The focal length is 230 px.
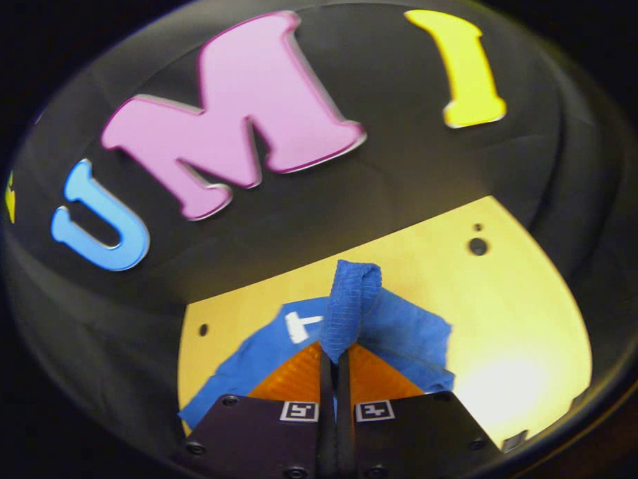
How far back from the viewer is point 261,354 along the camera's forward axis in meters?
0.455

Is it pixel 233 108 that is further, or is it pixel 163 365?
pixel 163 365

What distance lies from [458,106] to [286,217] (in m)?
0.399

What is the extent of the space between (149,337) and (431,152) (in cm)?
115.9

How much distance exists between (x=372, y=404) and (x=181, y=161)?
1.212ft

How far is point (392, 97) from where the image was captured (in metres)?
0.247

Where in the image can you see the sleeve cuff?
[350, 305]

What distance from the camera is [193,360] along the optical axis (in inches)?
20.78

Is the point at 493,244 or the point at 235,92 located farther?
the point at 493,244

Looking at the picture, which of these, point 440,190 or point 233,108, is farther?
point 440,190

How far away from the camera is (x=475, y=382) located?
240mm

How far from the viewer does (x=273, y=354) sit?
0.448 meters

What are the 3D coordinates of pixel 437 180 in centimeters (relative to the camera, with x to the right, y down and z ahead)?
(24.8, -14.3, 40.5)

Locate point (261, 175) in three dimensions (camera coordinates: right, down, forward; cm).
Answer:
(-9.1, -11.5, 32.8)

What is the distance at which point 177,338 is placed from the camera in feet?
2.057

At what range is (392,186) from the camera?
40.1 cm

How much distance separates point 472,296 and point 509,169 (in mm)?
393

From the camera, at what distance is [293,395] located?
68 mm
